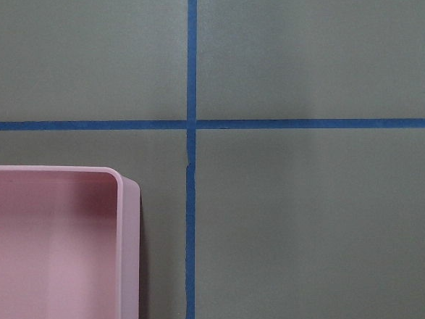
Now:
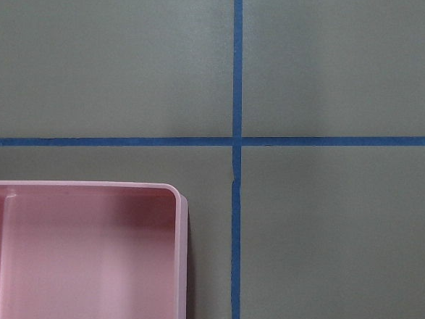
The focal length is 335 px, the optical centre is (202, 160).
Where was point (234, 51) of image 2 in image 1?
[188, 29]
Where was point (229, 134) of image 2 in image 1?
[183, 117]
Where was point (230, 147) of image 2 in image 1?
[184, 130]
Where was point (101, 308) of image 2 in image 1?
[47, 302]
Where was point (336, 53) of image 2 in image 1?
[293, 32]
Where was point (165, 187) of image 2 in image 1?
[106, 171]
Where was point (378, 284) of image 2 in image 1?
[334, 269]
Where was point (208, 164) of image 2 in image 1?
[162, 148]
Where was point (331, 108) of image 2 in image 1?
[288, 89]
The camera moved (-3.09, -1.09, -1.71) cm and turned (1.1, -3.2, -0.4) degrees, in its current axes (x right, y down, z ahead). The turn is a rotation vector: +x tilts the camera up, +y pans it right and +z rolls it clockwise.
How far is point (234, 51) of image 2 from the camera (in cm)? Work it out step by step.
Match in image 1: (188, 29)
Lens distortion: small
With the camera's turn undone = (188, 29) rotated by (-1.1, 3.2, 0.4) degrees = (208, 36)
Disparity in x = 208 - 234 = -26 px
Pixels from centre = 208 - 202 = 6 px
Depth = (focal length * move right - pixels from centre * move ahead) / disparity = (335 * (-3.09) - 6 * (-1.71)) / (-26) = (-1035.15 - (-10.26)) / (-26) = -1024.89 / (-26) = 39.4 cm
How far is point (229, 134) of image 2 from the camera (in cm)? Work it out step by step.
Match in image 1: (183, 117)
Lens distortion: small
With the camera's turn undone = (183, 117) rotated by (-1.1, 3.2, 0.4) degrees = (202, 124)
Disparity in x = 202 - 229 = -27 px
Pixels from centre = 202 - 202 = 0 px
Depth = (focal length * move right - pixels from centre * move ahead) / disparity = (335 * (-3.09) - 0 * (-1.71)) / (-27) = (-1035.15 - 0) / (-27) = -1035.15 / (-27) = 38.3 cm
